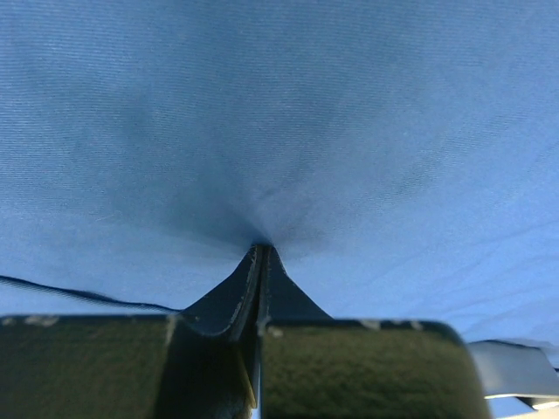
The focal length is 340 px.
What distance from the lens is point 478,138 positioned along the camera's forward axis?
0.357 feet

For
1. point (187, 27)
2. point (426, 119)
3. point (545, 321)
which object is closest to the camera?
point (187, 27)

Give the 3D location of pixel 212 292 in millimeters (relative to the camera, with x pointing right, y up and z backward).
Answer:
(-17, -21, -92)

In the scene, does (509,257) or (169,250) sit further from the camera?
(509,257)

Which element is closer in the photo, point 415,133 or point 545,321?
point 415,133

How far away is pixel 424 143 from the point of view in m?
0.11

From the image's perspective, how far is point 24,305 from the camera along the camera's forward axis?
0.17m

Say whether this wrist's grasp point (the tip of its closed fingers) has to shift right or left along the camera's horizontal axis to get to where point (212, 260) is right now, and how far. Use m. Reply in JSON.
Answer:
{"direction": "left", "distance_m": 0.024}

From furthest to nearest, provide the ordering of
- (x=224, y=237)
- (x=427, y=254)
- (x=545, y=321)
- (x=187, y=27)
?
(x=545, y=321) > (x=427, y=254) > (x=224, y=237) > (x=187, y=27)

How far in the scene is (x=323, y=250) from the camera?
0.15 meters

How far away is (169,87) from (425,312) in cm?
21.3

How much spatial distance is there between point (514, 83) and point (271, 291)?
0.09 m

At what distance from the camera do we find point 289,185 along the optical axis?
0.386 ft

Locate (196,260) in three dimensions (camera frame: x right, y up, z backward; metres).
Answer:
(-0.036, -0.021, -0.150)

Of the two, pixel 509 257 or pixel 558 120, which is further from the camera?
pixel 509 257

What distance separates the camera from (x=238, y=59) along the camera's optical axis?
82 millimetres

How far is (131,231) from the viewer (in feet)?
0.43

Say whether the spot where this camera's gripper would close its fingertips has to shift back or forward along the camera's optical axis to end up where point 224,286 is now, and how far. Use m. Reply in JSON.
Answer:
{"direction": "back", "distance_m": 0.053}

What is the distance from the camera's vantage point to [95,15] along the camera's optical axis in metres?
0.07

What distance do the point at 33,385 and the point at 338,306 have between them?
0.19 m

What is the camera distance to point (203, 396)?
47mm

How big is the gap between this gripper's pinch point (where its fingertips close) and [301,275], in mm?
29

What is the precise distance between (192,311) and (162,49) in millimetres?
61

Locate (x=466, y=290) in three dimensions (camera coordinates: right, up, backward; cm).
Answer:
(11.4, -4.6, -20.4)

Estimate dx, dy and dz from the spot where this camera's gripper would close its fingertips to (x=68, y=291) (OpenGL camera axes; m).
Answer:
(-0.095, -0.020, -0.013)

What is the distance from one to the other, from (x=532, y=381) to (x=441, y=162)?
0.28 m

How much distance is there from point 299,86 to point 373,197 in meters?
0.06
